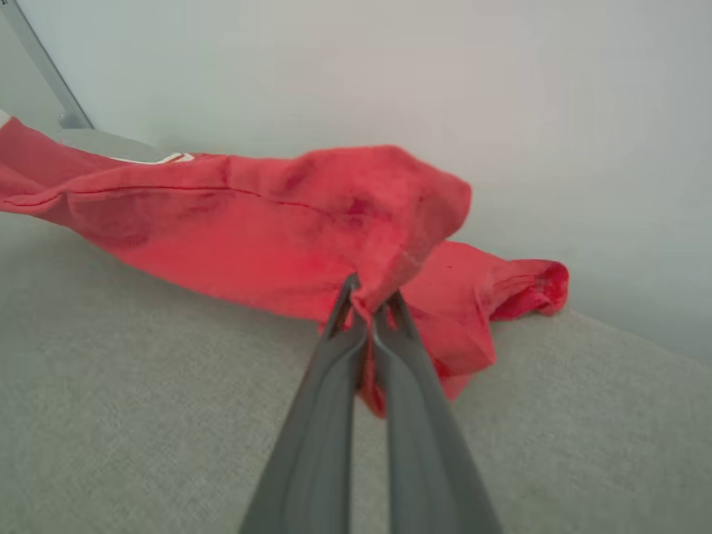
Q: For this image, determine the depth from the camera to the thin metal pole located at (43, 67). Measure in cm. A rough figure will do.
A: Along the camera's viewing axis, the thin metal pole located at (43, 67) is 81 cm out.
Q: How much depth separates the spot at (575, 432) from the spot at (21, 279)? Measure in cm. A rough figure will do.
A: Seen from the camera, the spot at (21, 279) lies further off than the spot at (575, 432) by about 11 cm.
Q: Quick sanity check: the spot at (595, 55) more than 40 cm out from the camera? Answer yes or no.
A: no
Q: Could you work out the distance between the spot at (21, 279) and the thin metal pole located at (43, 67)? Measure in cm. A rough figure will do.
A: A string stretched from the spot at (21, 279) to the thin metal pole located at (43, 67) would measure 82 cm.
